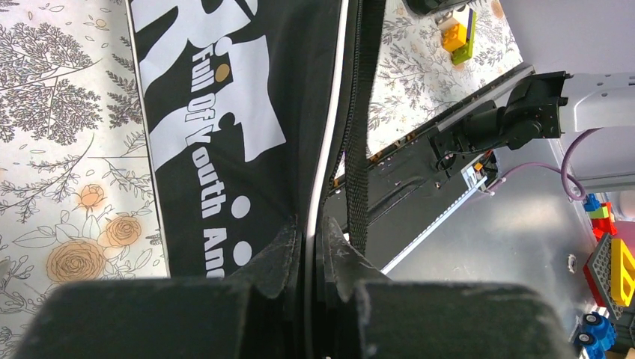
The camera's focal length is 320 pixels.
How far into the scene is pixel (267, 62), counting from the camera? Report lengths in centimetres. 16.6 centimetres
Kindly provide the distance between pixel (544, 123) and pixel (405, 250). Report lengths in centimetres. 25.1 centimetres
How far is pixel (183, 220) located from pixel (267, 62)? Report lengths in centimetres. 10.0 centimetres
